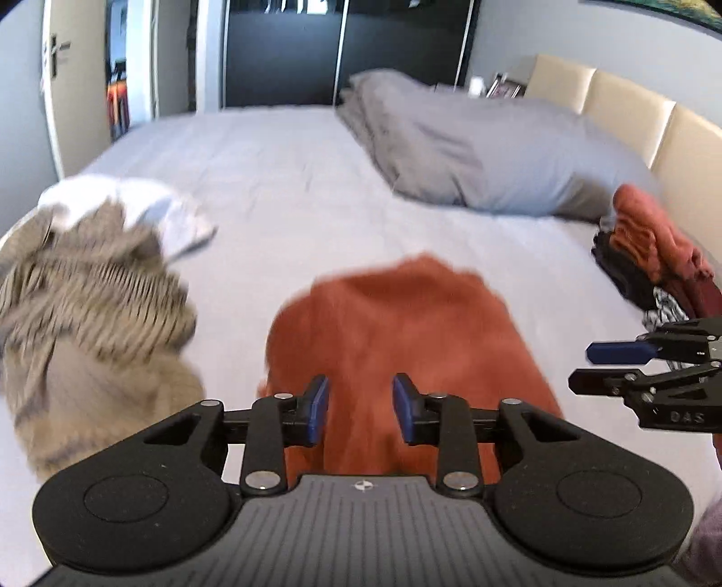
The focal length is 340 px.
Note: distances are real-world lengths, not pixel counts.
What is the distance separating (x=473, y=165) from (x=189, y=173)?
626mm

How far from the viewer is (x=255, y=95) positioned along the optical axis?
71.52 inches

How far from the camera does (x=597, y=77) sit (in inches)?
36.58

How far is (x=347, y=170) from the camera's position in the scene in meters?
0.719

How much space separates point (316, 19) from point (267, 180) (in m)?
1.783

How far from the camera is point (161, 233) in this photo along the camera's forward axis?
0.395 meters

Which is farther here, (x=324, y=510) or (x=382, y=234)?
(x=382, y=234)

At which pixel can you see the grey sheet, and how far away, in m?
[280,180], 0.643 m

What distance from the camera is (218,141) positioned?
2.708 ft

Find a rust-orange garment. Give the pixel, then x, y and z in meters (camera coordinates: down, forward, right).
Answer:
[397, 343], at (0.031, 0.248, 0.025)

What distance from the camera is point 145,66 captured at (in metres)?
2.003

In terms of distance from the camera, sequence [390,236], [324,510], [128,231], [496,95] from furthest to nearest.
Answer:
[496,95]
[390,236]
[128,231]
[324,510]

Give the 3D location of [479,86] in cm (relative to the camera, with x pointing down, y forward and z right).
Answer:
(-129.2, 164.3, 69.3)

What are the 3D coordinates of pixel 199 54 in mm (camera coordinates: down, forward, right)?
(-1527, 1477, -1020)

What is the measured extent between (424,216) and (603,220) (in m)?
0.568

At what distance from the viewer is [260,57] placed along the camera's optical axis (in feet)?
5.429

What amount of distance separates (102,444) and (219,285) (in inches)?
9.56

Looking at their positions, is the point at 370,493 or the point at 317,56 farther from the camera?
the point at 317,56

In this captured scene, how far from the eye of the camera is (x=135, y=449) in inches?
2.36

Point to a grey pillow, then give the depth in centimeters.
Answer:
(487, 153), 65.9 centimeters
